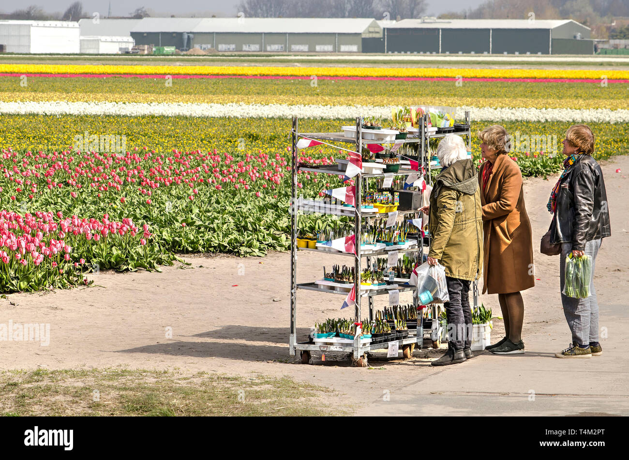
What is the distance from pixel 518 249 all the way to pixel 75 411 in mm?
5005

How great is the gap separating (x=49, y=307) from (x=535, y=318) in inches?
223

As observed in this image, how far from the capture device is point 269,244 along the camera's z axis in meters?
27.7

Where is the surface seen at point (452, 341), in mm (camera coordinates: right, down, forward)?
(1246, 1008, 15336)

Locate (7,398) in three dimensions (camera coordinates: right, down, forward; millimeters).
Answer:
(-2339, 1283, 12953)

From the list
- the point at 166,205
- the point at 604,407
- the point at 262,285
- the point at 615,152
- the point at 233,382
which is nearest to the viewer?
the point at 604,407

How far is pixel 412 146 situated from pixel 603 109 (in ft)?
205

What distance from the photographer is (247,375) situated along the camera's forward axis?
14562 millimetres

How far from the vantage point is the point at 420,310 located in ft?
54.7

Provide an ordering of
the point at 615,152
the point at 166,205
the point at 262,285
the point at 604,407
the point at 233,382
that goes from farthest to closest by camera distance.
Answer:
the point at 615,152
the point at 166,205
the point at 262,285
the point at 233,382
the point at 604,407

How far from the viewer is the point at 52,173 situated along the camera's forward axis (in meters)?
33.9

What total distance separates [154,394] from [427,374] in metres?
2.77

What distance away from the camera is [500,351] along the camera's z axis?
15.8 metres

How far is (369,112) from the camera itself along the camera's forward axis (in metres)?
76.7

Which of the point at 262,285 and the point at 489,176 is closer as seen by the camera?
the point at 489,176

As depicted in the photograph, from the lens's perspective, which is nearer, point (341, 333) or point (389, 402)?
point (389, 402)

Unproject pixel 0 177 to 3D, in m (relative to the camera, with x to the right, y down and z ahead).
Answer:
(-6.38, -1.07, 34.56)

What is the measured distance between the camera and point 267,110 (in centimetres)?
7669

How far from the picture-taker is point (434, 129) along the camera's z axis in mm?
17281

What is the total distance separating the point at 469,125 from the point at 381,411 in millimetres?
7031

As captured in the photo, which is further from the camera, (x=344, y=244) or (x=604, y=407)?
(x=344, y=244)
